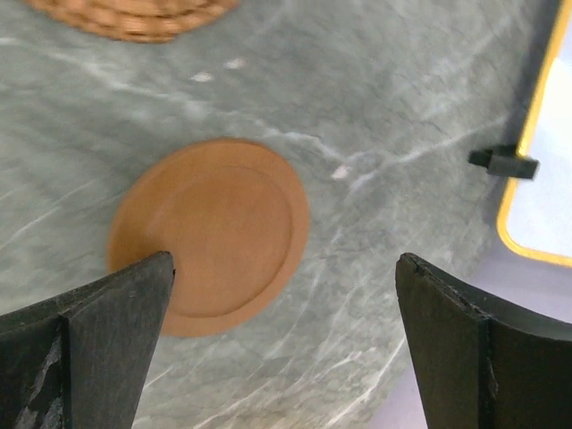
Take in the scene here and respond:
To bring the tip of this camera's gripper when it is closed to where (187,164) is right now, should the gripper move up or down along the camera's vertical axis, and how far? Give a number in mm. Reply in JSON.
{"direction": "up", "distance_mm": 36}

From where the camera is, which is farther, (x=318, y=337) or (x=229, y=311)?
(x=318, y=337)

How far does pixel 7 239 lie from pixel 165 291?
5.4 cm

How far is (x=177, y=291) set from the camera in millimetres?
162

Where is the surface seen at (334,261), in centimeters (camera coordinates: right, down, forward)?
(2.8, 2.7, 22.1)

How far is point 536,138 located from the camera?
0.805 feet

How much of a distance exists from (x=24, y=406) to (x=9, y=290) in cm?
7.6

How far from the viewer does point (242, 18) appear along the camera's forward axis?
0.470 ft

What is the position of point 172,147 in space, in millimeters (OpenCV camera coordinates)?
(-42, -25, 147)

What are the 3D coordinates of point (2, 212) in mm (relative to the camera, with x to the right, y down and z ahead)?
(-89, -1, 124)

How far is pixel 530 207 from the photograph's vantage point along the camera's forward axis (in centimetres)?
25.8

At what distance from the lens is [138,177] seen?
0.14 metres

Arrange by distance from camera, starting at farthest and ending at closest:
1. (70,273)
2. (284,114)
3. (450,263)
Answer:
(450,263) > (284,114) > (70,273)

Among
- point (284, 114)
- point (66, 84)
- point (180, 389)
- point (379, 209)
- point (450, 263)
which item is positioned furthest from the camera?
point (450, 263)

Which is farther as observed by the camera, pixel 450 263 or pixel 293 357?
pixel 450 263

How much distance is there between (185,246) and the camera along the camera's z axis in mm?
157

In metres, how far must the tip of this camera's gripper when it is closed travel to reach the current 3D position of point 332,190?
0.07

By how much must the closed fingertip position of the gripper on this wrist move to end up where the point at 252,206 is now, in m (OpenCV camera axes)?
(-0.013, -0.021, 0.018)

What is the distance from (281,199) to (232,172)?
0.03 meters

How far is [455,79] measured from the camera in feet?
0.73

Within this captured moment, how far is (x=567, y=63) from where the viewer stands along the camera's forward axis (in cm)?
22.8

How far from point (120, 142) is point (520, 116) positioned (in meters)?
0.28

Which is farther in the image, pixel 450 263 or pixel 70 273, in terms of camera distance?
pixel 450 263

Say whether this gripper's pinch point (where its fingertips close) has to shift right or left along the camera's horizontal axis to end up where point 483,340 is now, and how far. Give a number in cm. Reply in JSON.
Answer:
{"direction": "right", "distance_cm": 4.2}

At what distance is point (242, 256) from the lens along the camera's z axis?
0.17m

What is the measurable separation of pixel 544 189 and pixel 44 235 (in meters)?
0.28

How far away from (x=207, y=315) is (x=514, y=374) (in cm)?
13.3
